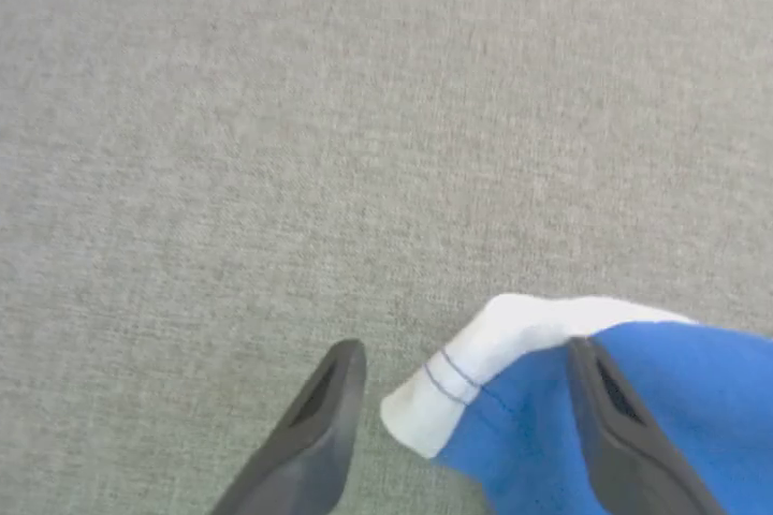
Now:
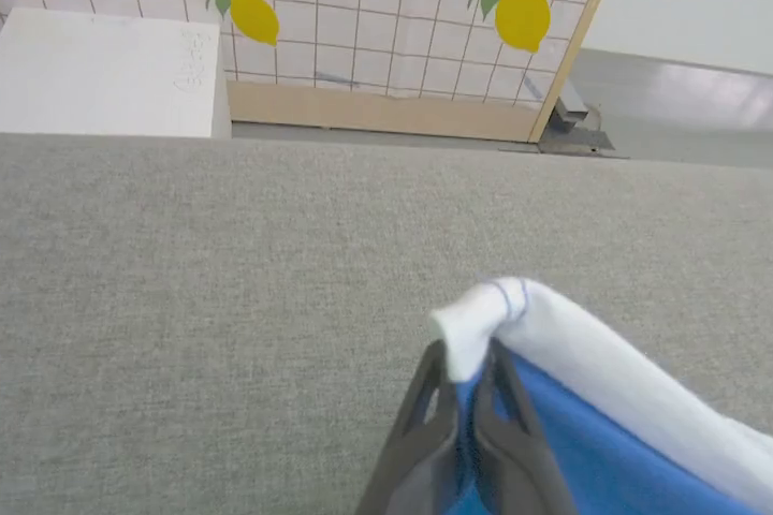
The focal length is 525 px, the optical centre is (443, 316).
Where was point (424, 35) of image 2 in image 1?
out of view
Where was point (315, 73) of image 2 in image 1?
out of view
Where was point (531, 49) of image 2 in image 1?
out of view
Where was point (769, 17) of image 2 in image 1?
out of view
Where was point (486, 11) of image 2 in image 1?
out of view
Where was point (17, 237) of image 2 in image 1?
out of view
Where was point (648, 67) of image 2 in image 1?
out of view
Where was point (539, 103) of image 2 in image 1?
out of view
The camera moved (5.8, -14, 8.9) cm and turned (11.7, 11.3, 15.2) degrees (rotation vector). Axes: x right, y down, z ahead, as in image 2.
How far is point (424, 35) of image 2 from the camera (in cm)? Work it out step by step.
In image 1: out of view, so can't triangulate
Depth ≈ 66.4 cm
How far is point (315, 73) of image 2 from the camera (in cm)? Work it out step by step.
In image 1: out of view, so can't triangulate
Depth ≈ 67.7 cm
